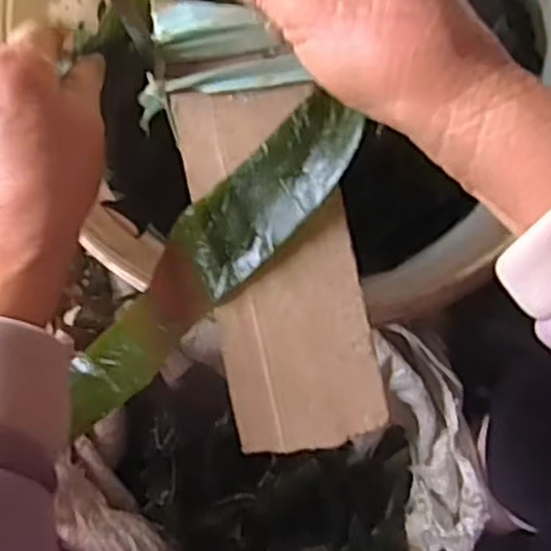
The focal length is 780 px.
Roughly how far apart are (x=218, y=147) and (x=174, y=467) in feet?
1.11

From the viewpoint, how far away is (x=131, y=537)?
58.5 centimetres

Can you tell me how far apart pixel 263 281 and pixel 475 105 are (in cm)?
11.4

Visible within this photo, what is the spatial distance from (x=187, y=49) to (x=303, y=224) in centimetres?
8.7

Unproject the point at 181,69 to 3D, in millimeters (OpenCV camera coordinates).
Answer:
(-40, -87, 317)

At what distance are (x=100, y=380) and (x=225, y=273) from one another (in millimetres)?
125

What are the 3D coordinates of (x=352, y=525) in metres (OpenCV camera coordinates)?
(0.056, 0.185, 0.620)

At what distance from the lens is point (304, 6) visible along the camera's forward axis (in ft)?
0.84

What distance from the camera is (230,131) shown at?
315 millimetres

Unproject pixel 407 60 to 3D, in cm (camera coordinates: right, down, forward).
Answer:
(4.1, -6.8, 24.4)

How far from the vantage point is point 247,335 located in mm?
317

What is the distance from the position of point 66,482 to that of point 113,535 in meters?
0.05

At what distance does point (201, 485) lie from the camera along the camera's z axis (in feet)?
1.92

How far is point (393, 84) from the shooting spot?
24.8 cm

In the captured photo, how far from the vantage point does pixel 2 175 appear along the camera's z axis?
29.9cm

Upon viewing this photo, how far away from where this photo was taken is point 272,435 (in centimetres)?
31.9

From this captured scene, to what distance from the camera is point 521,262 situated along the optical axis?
25.5cm

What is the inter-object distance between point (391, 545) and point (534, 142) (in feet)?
1.51
